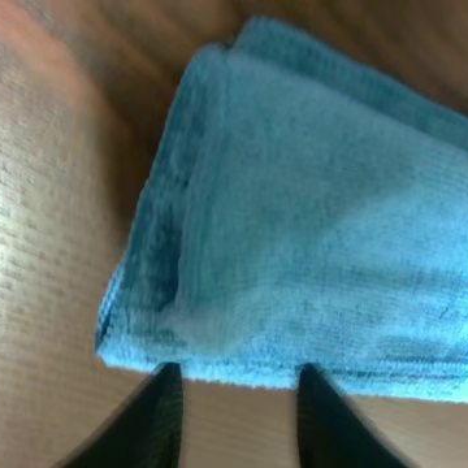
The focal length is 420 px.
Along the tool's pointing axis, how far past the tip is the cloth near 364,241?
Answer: Something like 5.4cm.
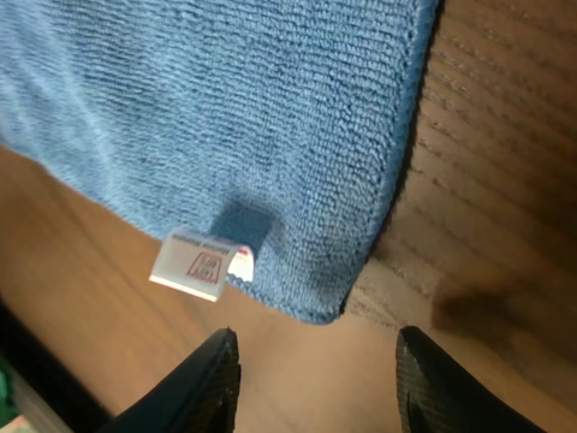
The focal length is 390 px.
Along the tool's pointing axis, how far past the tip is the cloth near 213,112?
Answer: Something like 4.0cm.
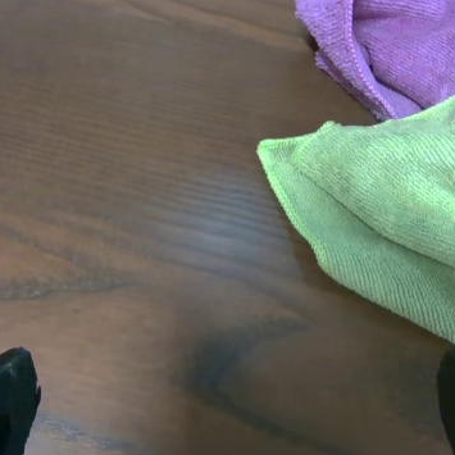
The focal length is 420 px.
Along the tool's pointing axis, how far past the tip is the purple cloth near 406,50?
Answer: Something like 18.8cm.
